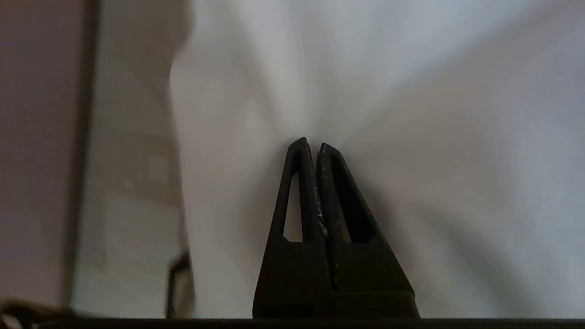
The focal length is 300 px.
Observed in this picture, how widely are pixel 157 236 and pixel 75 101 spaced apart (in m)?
0.445

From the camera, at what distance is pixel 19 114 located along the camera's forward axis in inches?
26.55

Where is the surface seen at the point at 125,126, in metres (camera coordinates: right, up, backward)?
(-0.496, 0.117, -0.866)

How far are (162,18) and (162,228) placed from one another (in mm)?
603

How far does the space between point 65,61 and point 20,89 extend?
4.89 inches

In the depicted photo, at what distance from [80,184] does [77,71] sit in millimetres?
338

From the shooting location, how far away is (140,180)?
0.894 metres

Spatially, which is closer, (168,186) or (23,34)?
(23,34)

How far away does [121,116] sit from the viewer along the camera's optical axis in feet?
2.823

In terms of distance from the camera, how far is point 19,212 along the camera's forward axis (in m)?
0.735

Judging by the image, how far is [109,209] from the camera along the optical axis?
0.945 m

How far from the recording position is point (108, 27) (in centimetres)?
81.3

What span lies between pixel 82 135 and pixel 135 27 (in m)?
0.340

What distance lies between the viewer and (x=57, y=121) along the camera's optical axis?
2.503 ft

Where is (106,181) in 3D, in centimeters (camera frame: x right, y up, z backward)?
(-58.8, -4.6, -92.3)

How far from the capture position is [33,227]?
779 mm

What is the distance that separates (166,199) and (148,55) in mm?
412

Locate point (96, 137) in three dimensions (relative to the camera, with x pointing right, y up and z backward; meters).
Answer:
(-0.597, 0.087, -0.889)

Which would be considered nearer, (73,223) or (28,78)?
(28,78)

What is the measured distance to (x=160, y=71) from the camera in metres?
0.803
